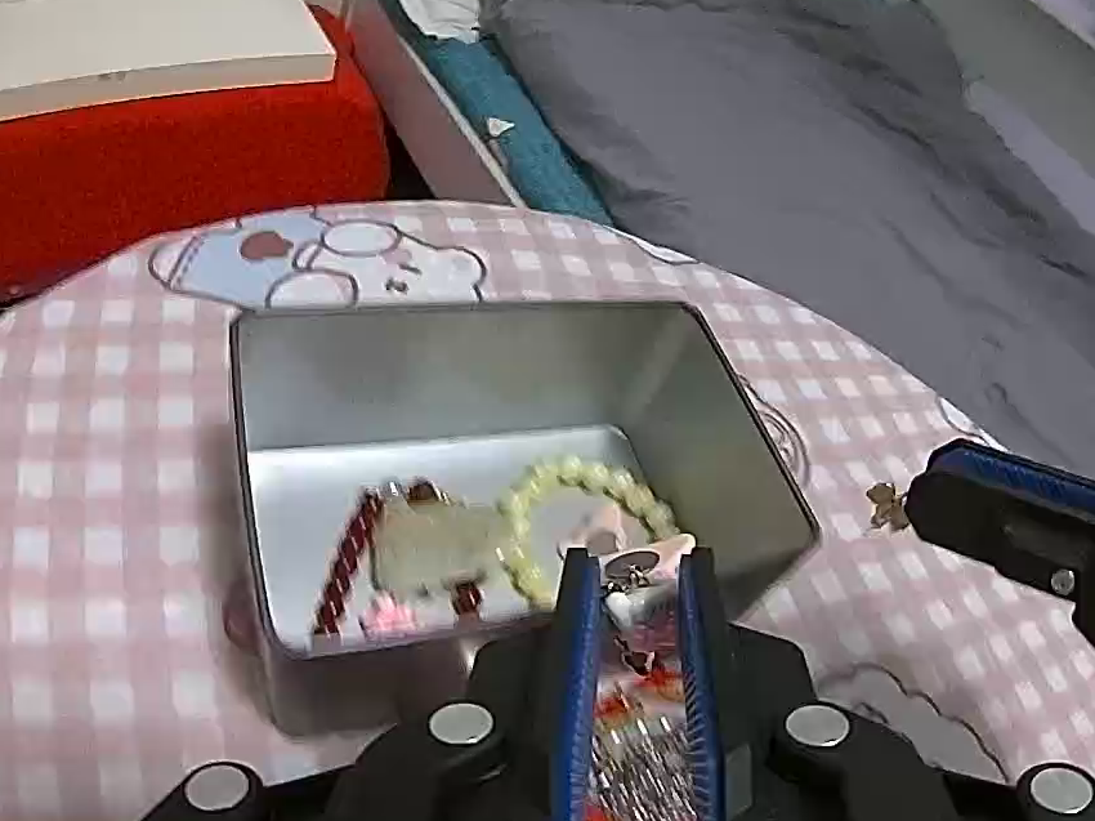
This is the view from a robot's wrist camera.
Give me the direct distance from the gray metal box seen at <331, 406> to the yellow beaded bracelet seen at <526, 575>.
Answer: Measured point to point, the gray metal box seen at <331, 406> and the yellow beaded bracelet seen at <526, 575> are 0.078 m apart.
